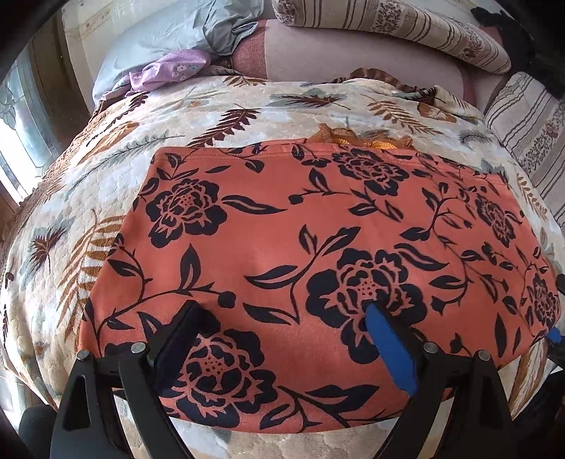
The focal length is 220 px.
Which is the more faraway one, pixel (355, 285) or pixel (163, 81)?
Answer: Pixel (163, 81)
So how far away from us is pixel (150, 322) in this picture?
Answer: 10.8 centimetres
Could you estimate how far pixel (300, 260) is from the camera?
Answer: 13.5 centimetres
Which is the closer of the two, pixel (292, 161) or pixel (236, 226)?
Answer: Pixel (236, 226)
What is the distance between the camera and pixel (302, 255)?
Answer: 13.8 centimetres
How far apart, point to point, are pixel (300, 260) and pixel (355, 285)?
Answer: 3.8 centimetres
